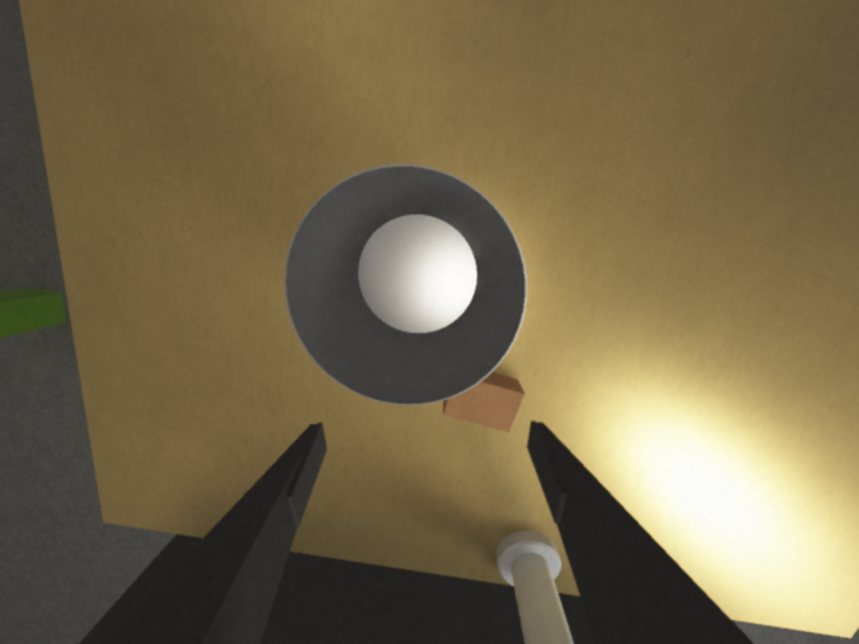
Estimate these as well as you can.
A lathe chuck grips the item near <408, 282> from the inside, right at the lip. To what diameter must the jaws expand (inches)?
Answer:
7.6 in
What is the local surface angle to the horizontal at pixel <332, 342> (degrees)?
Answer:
80 deg
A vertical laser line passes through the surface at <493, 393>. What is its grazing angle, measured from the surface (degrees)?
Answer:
89 deg
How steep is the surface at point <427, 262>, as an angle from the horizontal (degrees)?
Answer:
0 deg
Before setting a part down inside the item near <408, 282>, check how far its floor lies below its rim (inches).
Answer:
4.9 in
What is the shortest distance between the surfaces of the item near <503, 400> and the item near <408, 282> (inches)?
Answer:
1.3 in
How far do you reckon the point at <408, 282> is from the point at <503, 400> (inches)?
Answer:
7.0 in
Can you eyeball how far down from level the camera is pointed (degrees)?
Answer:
74 deg
